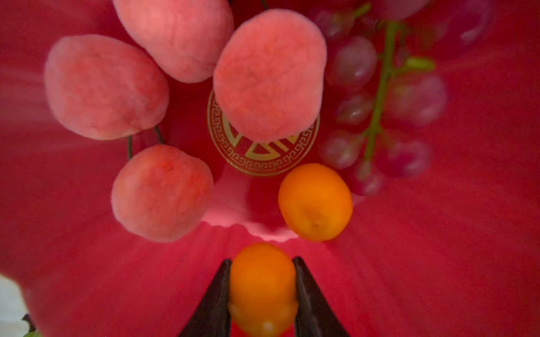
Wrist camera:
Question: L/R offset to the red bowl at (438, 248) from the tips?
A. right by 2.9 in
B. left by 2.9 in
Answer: A

